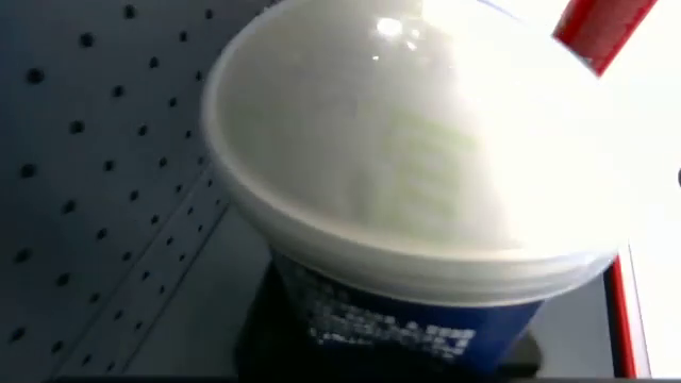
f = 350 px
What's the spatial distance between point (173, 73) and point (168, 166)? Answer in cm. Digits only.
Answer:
6
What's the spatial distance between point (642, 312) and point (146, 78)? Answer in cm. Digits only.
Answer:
34
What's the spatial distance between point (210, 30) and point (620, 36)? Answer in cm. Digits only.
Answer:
36
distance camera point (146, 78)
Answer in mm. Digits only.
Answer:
185
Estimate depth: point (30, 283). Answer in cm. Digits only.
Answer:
15
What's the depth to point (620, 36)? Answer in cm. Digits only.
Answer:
32
